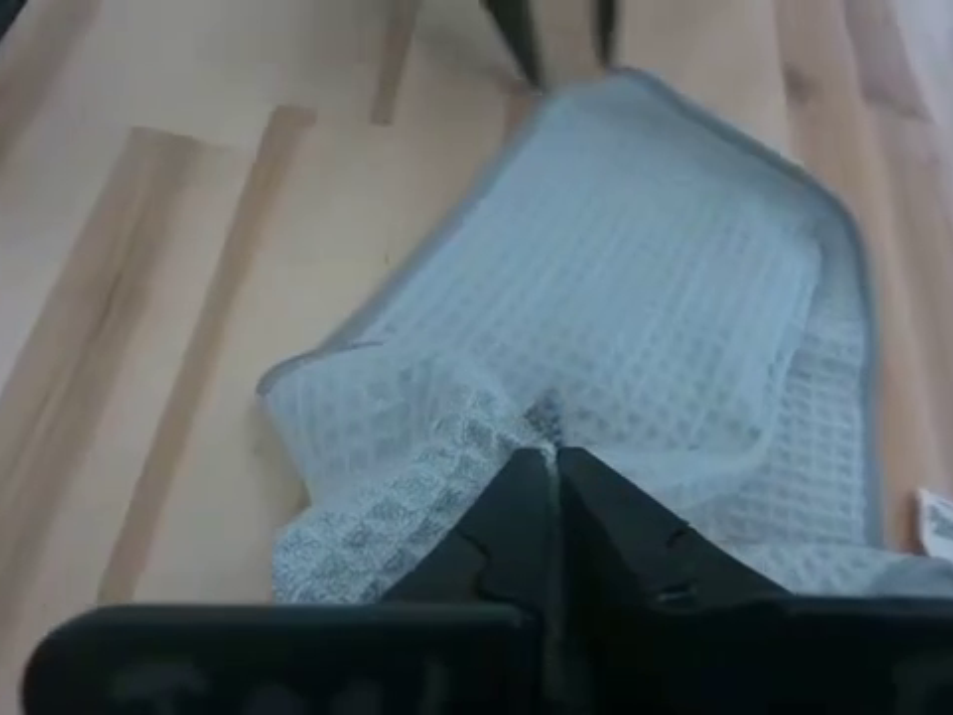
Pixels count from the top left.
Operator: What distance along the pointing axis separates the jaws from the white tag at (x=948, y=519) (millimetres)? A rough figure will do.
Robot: The white tag at (x=948, y=519) is 94 millimeters ahead.
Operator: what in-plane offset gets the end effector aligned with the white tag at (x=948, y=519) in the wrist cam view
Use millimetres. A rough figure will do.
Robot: Shift 152 millimeters right and 74 millimeters down.
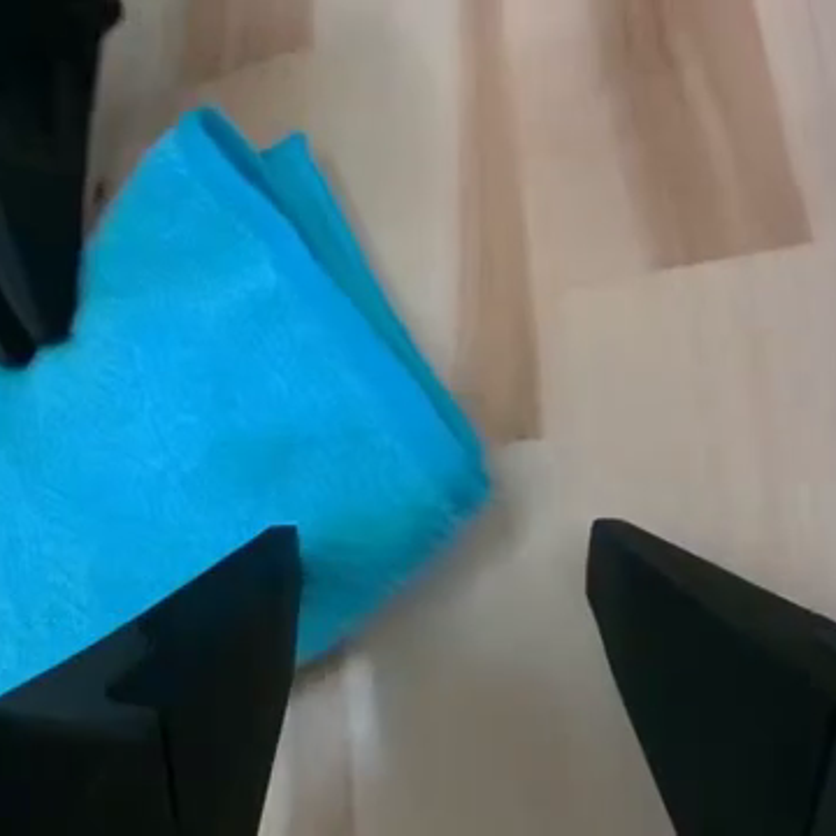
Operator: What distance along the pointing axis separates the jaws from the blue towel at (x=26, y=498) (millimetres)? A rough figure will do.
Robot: The blue towel at (x=26, y=498) is 36 millimeters ahead.
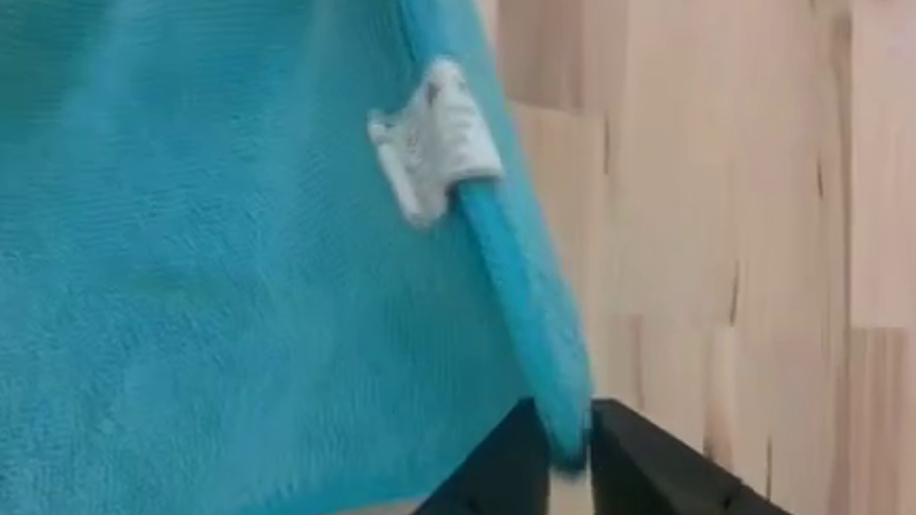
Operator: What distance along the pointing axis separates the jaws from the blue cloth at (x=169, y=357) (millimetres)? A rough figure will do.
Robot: The blue cloth at (x=169, y=357) is 55 millimeters ahead.
